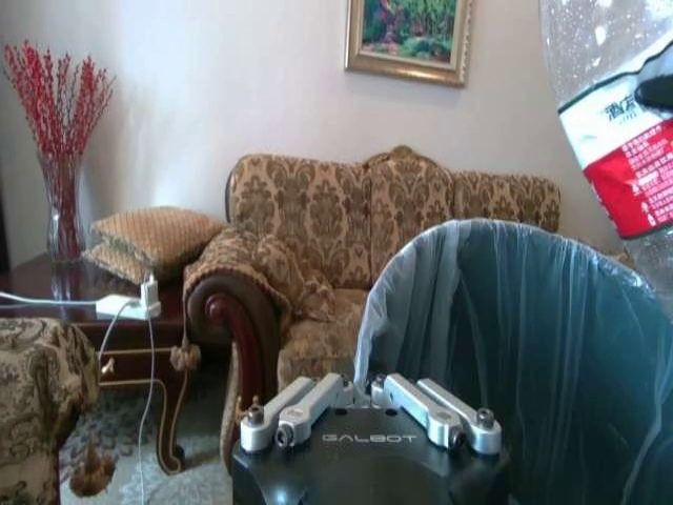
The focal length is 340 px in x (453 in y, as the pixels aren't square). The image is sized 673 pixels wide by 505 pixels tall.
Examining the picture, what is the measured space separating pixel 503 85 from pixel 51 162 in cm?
260.9

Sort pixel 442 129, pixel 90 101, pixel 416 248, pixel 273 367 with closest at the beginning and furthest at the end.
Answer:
pixel 416 248
pixel 273 367
pixel 90 101
pixel 442 129

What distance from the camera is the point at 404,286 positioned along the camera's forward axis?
22.8 centimetres

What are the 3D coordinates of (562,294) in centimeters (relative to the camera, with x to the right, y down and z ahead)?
(15.8, 2.2, 24.3)

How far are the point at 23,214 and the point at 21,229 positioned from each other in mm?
65

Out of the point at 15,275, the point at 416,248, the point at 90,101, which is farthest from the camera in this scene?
the point at 90,101

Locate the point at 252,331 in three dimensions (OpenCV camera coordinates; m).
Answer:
(-0.321, 0.210, 1.226)

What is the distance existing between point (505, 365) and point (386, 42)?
2.101 metres

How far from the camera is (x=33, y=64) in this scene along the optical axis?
4.880 ft

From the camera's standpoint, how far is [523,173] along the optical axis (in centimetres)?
243.3

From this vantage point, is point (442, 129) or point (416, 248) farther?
point (442, 129)

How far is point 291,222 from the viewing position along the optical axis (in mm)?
1772

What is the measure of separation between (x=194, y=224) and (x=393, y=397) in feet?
5.472

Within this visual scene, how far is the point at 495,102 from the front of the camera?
2.313 meters

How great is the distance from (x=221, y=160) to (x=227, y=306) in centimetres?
99.2

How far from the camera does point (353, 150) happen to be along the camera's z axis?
2.135 meters

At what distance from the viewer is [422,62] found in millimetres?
2149

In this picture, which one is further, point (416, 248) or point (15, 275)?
point (15, 275)

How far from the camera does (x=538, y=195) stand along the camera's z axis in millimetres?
2133

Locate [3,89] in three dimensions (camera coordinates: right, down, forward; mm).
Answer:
(-1671, -604, 1684)

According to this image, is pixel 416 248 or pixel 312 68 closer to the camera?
pixel 416 248

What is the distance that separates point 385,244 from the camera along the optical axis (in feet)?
6.304

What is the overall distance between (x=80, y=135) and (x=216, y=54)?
739 mm
